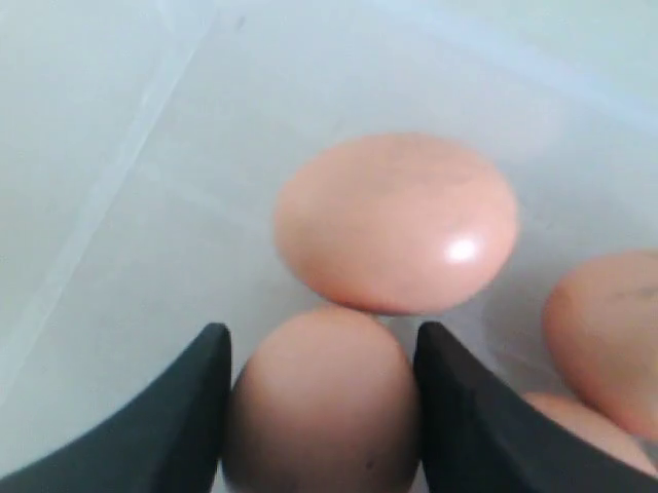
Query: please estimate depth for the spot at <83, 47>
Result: about 0.168 meters
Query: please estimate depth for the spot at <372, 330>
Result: about 0.110 meters
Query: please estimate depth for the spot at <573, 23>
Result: about 0.166 meters
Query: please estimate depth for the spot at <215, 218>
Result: about 0.158 meters
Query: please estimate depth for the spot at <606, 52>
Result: about 0.165 meters
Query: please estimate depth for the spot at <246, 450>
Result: about 0.098 meters
